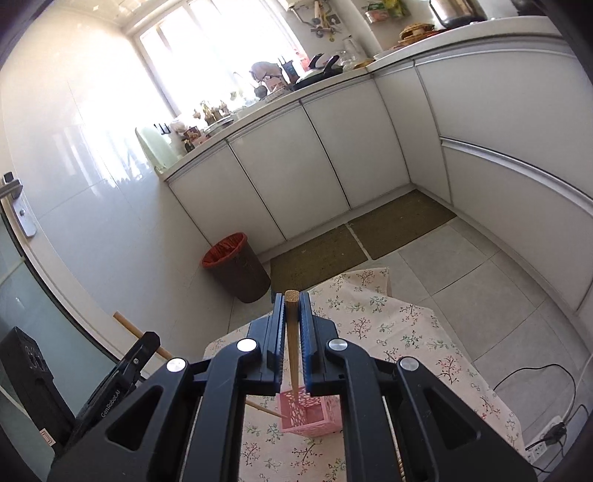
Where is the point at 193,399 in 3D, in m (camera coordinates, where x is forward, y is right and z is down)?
(0.058, -0.033, 0.051)

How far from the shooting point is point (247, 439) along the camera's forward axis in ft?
1.10

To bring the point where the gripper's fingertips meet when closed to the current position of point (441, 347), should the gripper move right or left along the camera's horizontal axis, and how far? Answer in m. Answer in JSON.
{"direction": "right", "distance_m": 0.270}

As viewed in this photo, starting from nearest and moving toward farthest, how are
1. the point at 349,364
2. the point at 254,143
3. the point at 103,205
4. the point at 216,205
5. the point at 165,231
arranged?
the point at 349,364
the point at 103,205
the point at 165,231
the point at 254,143
the point at 216,205

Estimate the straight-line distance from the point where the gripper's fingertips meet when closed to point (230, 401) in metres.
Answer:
0.08

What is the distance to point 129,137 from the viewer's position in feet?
2.74

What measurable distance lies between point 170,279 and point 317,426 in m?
0.79

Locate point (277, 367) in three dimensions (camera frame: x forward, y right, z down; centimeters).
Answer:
(7.1, -0.5, 4.2)

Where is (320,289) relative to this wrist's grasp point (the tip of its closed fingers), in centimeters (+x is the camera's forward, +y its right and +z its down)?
(45.8, 7.0, 8.0)

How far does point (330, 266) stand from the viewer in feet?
3.55

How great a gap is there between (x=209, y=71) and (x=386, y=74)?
1301 mm

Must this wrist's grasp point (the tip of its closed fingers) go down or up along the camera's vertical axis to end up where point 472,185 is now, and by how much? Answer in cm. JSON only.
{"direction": "up", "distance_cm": 25.3}

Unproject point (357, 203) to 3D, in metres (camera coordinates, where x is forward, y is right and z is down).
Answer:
(1.218, 0.358, -0.230)

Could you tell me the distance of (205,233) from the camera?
122.7cm

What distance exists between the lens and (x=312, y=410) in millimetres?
329

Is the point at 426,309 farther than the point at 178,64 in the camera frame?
No

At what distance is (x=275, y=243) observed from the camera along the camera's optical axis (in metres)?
1.30

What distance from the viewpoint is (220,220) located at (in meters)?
1.20

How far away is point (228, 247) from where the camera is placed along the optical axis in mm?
1188

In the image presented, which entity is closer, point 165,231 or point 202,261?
point 165,231

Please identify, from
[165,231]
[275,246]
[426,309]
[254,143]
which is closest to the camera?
[426,309]

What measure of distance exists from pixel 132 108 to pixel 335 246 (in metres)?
1.43

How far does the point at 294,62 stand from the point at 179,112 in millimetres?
939

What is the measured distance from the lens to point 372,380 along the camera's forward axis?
0.192 ft

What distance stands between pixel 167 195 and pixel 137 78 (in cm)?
102.2

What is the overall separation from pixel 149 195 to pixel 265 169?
577mm

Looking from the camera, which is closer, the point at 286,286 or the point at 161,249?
the point at 161,249
